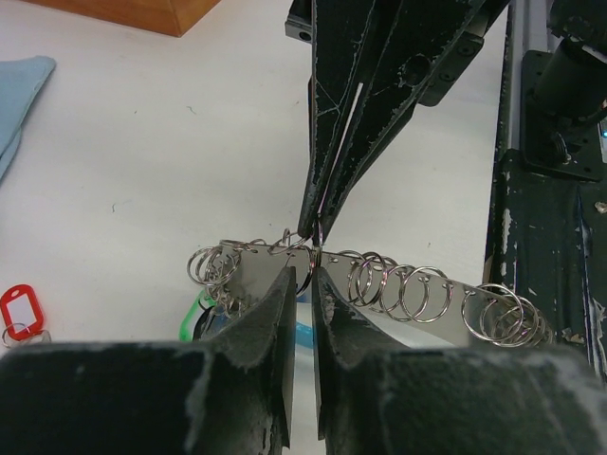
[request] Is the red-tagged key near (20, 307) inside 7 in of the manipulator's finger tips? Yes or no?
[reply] No
